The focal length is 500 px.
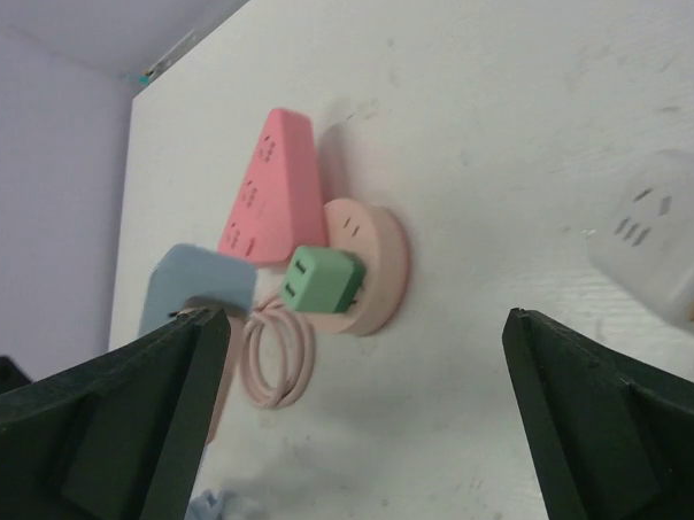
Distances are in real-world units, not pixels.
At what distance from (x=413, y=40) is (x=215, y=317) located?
0.318 m

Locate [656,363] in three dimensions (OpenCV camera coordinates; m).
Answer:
(0.149, 0.050, 0.230)

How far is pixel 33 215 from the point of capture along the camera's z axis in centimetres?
79.4

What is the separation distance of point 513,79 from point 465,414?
214 mm

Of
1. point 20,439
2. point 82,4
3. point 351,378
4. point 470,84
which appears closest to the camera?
point 20,439

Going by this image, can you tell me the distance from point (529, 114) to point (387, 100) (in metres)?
0.131

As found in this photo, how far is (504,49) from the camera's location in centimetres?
31.7

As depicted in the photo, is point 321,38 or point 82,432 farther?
point 321,38

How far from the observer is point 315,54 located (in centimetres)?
48.3

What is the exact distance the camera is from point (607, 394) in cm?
8.4

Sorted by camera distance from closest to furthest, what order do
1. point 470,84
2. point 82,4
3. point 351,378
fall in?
point 470,84
point 351,378
point 82,4

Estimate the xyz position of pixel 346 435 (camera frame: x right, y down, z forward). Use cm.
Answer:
(0.0, 13.5, 38.4)

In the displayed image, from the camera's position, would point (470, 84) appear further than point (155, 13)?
No

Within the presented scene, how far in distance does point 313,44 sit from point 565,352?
45.6 cm

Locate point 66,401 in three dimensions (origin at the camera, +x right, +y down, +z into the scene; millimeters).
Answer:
(-44, 22, 80)

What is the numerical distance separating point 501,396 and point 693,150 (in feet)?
0.541

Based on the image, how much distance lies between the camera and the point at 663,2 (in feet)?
0.808

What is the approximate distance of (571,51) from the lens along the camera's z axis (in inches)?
11.09

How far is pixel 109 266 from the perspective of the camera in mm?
859

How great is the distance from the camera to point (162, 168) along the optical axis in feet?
2.443

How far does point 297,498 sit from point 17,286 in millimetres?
596

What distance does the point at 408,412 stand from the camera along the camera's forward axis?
341 millimetres

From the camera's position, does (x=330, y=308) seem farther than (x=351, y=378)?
No
